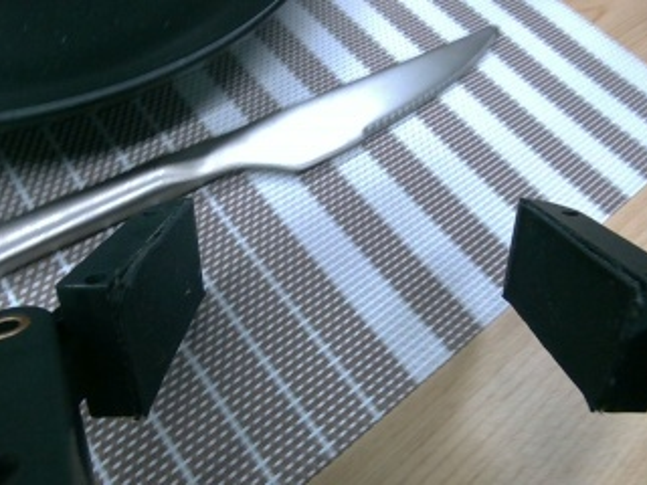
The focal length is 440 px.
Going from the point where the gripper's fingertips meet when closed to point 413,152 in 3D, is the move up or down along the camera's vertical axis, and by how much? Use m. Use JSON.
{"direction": "up", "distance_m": 0.022}

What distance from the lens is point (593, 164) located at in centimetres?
13.7

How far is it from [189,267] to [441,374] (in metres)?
0.062

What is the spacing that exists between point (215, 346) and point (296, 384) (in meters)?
0.020

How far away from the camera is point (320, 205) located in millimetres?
120

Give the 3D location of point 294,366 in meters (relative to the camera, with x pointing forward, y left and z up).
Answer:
(0.100, 0.007, -0.028)

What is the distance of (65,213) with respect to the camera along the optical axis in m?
0.105

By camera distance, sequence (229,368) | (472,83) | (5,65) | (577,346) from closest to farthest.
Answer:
(577,346) < (229,368) < (5,65) < (472,83)

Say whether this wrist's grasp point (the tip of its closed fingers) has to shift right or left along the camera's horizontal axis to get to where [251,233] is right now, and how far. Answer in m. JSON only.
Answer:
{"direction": "left", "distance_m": 0.025}

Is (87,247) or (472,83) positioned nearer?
(87,247)

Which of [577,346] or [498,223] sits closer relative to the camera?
[577,346]

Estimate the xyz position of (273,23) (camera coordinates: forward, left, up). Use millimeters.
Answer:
(151, 17, 76)

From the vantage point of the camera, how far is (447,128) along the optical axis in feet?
0.449

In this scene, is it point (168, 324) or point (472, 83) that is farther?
point (472, 83)

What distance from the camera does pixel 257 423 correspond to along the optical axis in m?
0.094

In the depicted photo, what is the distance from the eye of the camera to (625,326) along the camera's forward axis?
0.221 ft

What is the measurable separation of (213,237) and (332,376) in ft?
0.150

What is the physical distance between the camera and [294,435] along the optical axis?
0.094 metres

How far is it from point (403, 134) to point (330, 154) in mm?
26

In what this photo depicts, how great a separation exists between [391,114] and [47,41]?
0.338ft

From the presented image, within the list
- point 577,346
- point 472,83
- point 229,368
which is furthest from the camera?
point 472,83

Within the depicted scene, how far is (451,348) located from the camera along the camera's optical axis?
0.106 meters

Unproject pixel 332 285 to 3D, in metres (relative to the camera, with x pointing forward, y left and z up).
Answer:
(0.110, -0.002, -0.011)

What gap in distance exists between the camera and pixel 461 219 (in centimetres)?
12.2

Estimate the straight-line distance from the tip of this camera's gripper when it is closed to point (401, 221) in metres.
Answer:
0.020

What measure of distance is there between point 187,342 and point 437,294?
62 mm

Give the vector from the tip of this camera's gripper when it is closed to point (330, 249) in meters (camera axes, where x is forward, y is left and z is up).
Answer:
(0.006, 0.004, -0.006)
